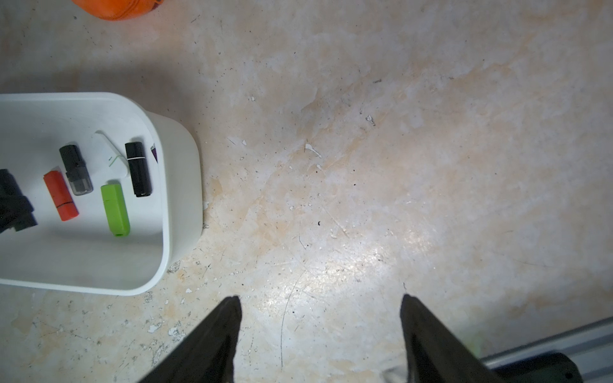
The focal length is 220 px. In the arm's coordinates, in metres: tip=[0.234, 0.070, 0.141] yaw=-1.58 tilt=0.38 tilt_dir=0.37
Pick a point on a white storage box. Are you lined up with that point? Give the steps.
White storage box: pixel (69, 256)
Where the gripper would land: (330, 224)
Offset right in the image ~ -0.284 m
Offset up in the image ~ -0.036 m
Image right, in the arm's axes = (cos(yaw), sin(yaw)) = (cos(-1.58), sin(-1.58)) = (-0.009, -1.000)
Image up, in the arm's axes = (-sin(yaw), cos(yaw)) = (1.000, -0.009)
Move = offset right * image right + offset up * image up = -0.284 * (-0.009, -1.000) + (-0.036) * (1.000, -0.009) = (-0.033, 0.284) m
Goal = tip + move = (0.234, 0.070) + (-0.033, 0.284) = (0.201, 0.354) m
Distance to move = sqrt((-0.033)**2 + 0.284**2) = 0.286 m
Lined up (within 0.02 m)? 0.286 >= 0.02, so no
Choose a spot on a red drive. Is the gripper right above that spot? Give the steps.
Red drive: pixel (60, 189)
Where the gripper would land: (330, 224)
Offset right in the image ~ -0.321 m
Offset up in the image ~ 0.029 m
Image right, in the arm's axes = (cos(yaw), sin(yaw)) = (cos(-1.58), sin(-1.58)) = (-0.009, -1.000)
Image up, in the arm's axes = (-sin(yaw), cos(yaw)) = (1.000, -0.009)
Move = offset right * image right + offset up * image up = -0.321 * (-0.009, -1.000) + 0.029 * (1.000, -0.009) = (0.032, 0.321) m
Goal = tip + move = (0.234, 0.070) + (0.032, 0.321) = (0.266, 0.391) m
Distance to move = sqrt(0.032**2 + 0.321**2) = 0.323 m
Lined up (within 0.02 m)? 0.323 >= 0.02, so no
